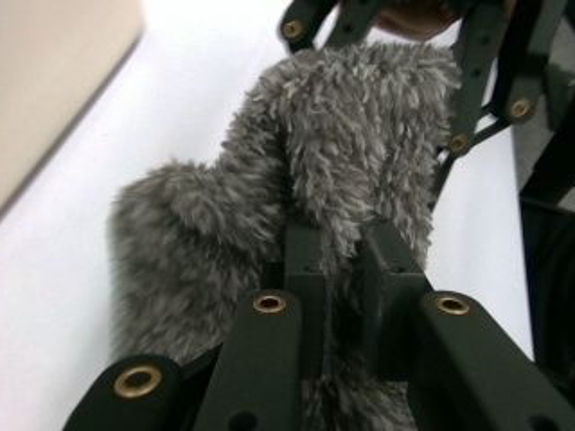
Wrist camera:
please estimate depth for the spot at [65, 121]
Answer in a sentence.
Answer:
The image puts the spot at [65, 121] at a depth of 24.0 cm.
Which one's nearer, the spot at [40, 187] or the spot at [47, 392]? Answer in a sentence.
Answer:
In the comparison between the spot at [40, 187] and the spot at [47, 392], the closer to the camera is the spot at [47, 392].
how far away is the spot at [351, 255] from the camera in this shot
Answer in a sentence.
Answer:
The scene depth at the spot at [351, 255] is 8.8 cm.
From the viewpoint of this shot, is the spot at [496, 268] under 30 cm away? Reply YES or NO.
Answer:
YES
I want to know how far the spot at [67, 245] is from the camera. Answer in a sentence.
Answer:
From the viewpoint of this photo, the spot at [67, 245] is 21.7 cm away.
Depth to the spot at [561, 324], please. Answer in a sentence.
Answer:
The spot at [561, 324] appears at a camera distance of 28.3 cm.
Could you work out the distance between the spot at [40, 187] and the spot at [47, 392]? Answer in a sentence.
Answer:
The direct distance between the spot at [40, 187] and the spot at [47, 392] works out to 11.5 cm.
